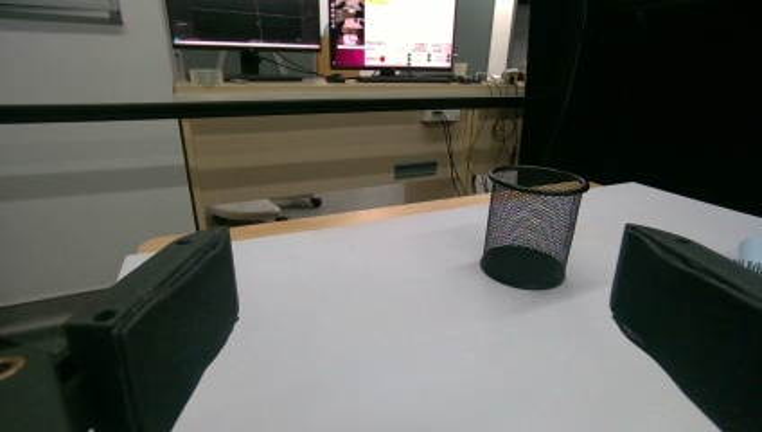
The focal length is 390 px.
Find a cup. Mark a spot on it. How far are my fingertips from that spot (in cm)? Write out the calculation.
Where the fingertips would meet: at (414, 241), depth ≈ 11.4 cm
Cup: at (536, 198), depth ≈ 33.0 cm
Ahead = object depth - fingertip depth = 33.0 - 11.4 = 21.6 cm
Right of the fingertips ≈ 12.1 cm
Down from the fingertips ≈ -2.2 cm
Distance = sqrt(ahead^2 + right^2 + down^2) = sqrt(21.6^2 + 12.1^2 + (-2.2)^2) = 24.9 cm
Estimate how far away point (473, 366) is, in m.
0.268
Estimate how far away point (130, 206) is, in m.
1.289
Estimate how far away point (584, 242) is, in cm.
46.5
